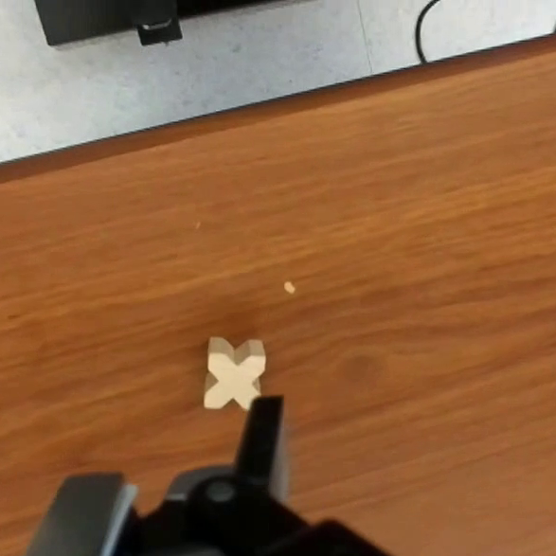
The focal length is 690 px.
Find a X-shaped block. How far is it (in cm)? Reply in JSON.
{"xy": [235, 363], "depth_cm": 28.7}
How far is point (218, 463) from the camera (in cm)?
33.2
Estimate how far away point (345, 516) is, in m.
0.357
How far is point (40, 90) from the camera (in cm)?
92.7
